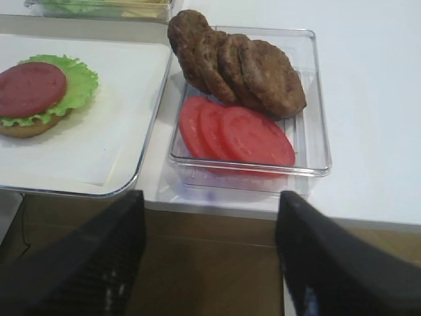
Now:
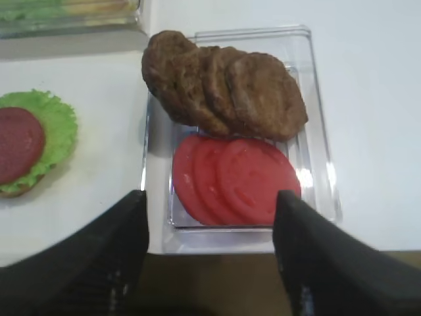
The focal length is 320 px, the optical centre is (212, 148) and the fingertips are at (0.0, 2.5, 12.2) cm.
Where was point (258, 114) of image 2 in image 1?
[263, 82]
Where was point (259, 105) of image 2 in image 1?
[265, 77]
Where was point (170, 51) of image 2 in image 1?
[194, 25]
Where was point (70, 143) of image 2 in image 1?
[88, 95]
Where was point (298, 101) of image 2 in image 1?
[299, 89]
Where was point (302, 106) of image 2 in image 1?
[302, 94]
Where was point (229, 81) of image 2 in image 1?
[240, 55]
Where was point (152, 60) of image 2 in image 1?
[178, 22]
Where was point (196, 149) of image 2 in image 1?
[203, 105]
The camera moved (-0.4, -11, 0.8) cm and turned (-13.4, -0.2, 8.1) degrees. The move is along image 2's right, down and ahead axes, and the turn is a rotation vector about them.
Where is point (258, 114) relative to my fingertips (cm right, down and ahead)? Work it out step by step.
Match in image 1: (263, 82)
Lens distortion: small
Corrected for the turn = (263, 82) rotated by (13.4, 0.2, -8.1) degrees = (252, -9)
Shift in y = -9 - 114 = -123 px
Pixels from centre = -9 - 148 = -157 px
Depth = (focal length × move down - pixels from centre × move ahead) / shift = (320 × (-11) - (-157) × 0.8) / (-123) = (-3520 - (-125.6)) / (-123) = -3394.4 / (-123) = 27.6 cm
Right of the camera = (x - centre x) × depth / focal length = (258 - 212) × 27.6 / 320 = 4.0 cm
Down from the camera = (y - centre y) × depth / focal length = (114 - 148) × 27.6 / 320 = -2.9 cm
Offset = (right, down, depth) - fingertips = (4.0, -2.9, 27.6) - (0.0, 2.5, 12.2) = (4.0, -5.4, 15.4) cm
Between the fingers? no
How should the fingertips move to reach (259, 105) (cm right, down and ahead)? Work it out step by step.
Match in image 1: (265, 77)
Lens distortion: small
Corrected for the turn = (265, 77) rotated by (13.4, 0.2, -8.1) degrees = (254, -15)
Shift in y = -15 - 105 = -120 px
Pixels from centre = -15 - 148 = -163 px
Depth = (focal length × move down - pixels from centre × move ahead) / shift = (320 × (-11) - (-163) × 0.8) / (-120) = (-3520 - (-130.4)) / (-120) = -3389.6 / (-120) = 28.2 cm
Right of the camera = (x - centre x) × depth / focal length = (259 - 212) × 28.2 / 320 = 4.1 cm
Down from the camera = (y - centre y) × depth / focal length = (105 - 148) × 28.2 / 320 = -3.8 cm
Offset = (right, down, depth) - fingertips = (4.1, -3.8, 28.2) - (0.0, 2.5, 12.2) = (4.1, -6.3, 16.0) cm
Between the fingers? no
